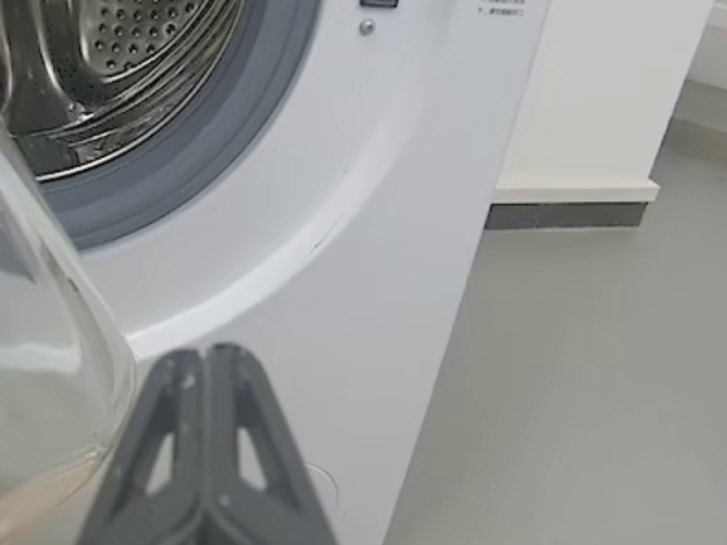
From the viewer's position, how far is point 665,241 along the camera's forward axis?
4.640 feet

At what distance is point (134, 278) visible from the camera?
21.67 inches

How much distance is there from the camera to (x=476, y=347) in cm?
107.8

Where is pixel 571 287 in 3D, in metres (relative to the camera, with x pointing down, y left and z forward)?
(0.022, -0.269, 1.242)

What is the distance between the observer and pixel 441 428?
94.0 cm

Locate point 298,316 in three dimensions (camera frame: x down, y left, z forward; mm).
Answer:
(29, 44, 590)

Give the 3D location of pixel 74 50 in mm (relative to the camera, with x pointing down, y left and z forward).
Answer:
(-209, 272, 826)

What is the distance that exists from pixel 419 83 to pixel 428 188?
0.066m

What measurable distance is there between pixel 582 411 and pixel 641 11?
586 mm

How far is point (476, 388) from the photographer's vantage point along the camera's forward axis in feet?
3.340

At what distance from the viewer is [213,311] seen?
1.875ft

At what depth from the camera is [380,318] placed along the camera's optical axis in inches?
24.30

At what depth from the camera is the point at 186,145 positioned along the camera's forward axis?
0.520m

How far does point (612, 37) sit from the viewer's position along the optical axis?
4.256 ft
